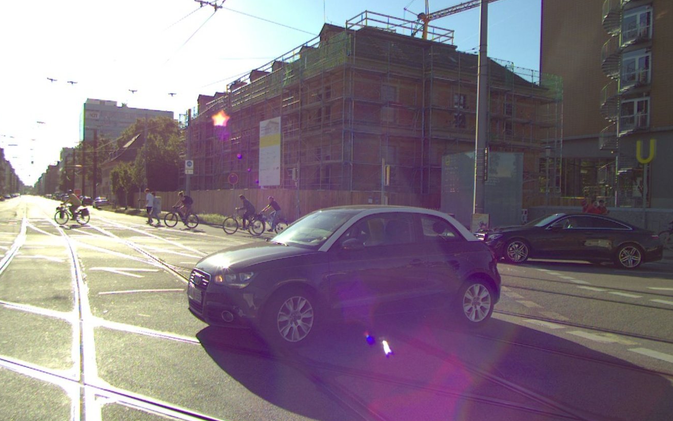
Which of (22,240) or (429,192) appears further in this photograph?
(429,192)

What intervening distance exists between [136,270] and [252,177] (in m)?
41.8

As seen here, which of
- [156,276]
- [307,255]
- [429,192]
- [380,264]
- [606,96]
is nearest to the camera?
[307,255]

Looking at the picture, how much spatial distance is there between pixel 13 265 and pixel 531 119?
4121 centimetres

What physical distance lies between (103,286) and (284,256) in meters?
4.09

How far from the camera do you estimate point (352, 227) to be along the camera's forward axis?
5.67 metres

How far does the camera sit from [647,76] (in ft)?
149

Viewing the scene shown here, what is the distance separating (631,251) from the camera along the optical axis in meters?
14.5

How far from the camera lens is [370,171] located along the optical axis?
117ft

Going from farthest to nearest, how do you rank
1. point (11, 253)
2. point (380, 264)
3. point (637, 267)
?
point (637, 267), point (11, 253), point (380, 264)

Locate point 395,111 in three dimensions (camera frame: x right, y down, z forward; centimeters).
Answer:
(412, -679, 3694)

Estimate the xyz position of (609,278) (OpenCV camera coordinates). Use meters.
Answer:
(5.32, 1.28, 10.82)

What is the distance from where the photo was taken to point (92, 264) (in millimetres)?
9827

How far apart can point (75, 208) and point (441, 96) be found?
26.0 meters

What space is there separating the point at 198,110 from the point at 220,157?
6.21 metres

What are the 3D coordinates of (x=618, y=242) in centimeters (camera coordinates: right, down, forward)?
(736, 80, 1447)

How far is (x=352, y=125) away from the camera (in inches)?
1361

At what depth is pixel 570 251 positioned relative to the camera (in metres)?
14.3

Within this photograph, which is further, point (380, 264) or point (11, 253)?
point (11, 253)

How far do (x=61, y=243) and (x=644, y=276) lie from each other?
14643 millimetres

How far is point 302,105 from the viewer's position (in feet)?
122

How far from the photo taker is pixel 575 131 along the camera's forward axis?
5161 cm
